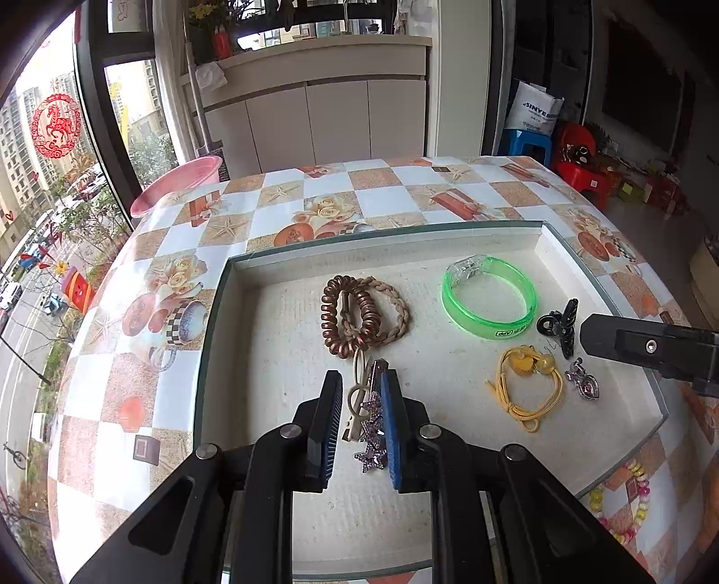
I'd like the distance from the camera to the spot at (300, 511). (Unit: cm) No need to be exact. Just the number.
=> 12
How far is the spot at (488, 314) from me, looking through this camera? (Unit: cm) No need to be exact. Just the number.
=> 19
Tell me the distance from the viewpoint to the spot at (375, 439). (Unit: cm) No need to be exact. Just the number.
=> 13
